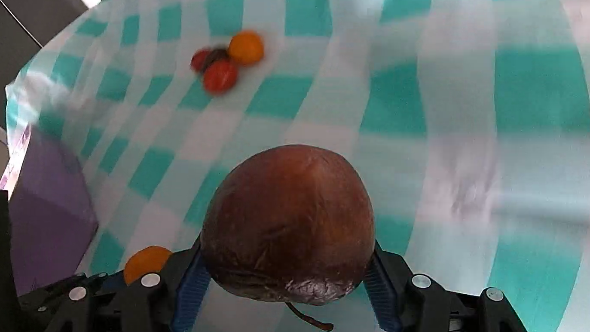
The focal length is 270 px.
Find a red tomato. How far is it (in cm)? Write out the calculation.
Position in the image: (221, 76)
Endpoints: (206, 91), (234, 63)
Apparent span = sqrt((234 - 206)^2 + (91 - 63)^2) = 40 px
Physical span: about 4.2 cm
Depth = focal length * physical span / apparent span = 270 * 4.2 / 40 = 28.4 cm
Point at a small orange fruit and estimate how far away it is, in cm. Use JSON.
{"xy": [245, 49], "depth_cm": 26.9}
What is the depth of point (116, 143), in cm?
32.4
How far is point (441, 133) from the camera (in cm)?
15.1
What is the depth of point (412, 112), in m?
0.173
